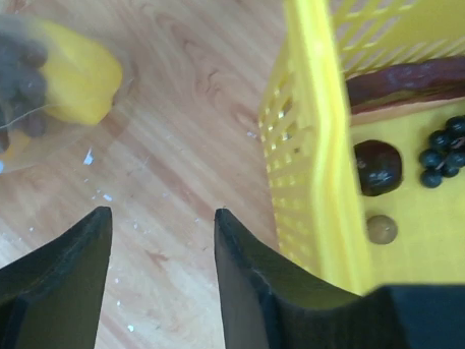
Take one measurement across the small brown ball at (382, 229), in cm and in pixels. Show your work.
Real span ≈ 2.7 cm
Edge pixels: (382, 215), (382, 244)
Apparent span = 244 − 215 = 29 px
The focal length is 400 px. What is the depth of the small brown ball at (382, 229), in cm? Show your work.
Depth = focal length × real span / apparent span = 400 × 2.7 / 29 = 37.2 cm
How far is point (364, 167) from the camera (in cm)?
33.9
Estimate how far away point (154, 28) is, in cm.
38.9
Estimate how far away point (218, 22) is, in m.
0.39
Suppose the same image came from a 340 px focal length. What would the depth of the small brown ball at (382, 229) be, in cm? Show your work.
Depth = focal length × real span / apparent span = 340 × 2.7 / 29 = 31.7 cm
